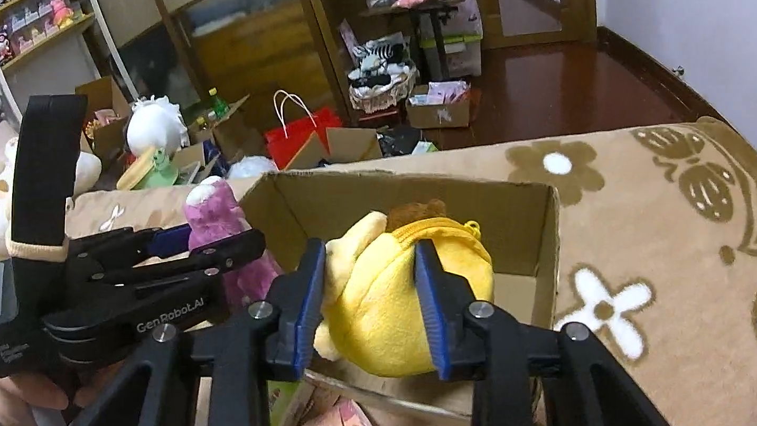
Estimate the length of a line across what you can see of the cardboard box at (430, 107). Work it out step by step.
Physical span ≈ 23.8 cm
Edge pixels: (406, 107), (469, 107)
Span in the image = 469 - 406 = 63 px
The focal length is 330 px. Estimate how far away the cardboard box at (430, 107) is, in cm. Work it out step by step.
Distance = focal length · physical span / span in the image = 330 · 23.8 / 63 = 124.7 cm
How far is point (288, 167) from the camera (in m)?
0.822
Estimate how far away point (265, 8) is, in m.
1.255
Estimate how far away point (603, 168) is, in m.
0.299
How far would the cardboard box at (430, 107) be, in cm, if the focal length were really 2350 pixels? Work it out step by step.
Distance = focal length · physical span / span in the image = 2350 · 23.8 / 63 = 887.8 cm
